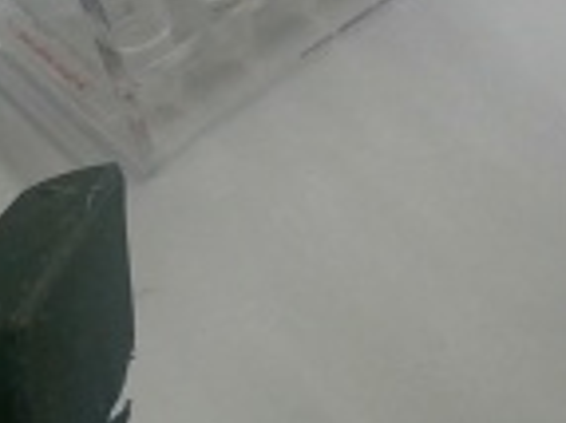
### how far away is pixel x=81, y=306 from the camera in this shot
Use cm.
About 8.5 cm.

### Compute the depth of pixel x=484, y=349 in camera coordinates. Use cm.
About 18.1 cm.

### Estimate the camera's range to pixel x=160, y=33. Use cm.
About 19.6 cm.

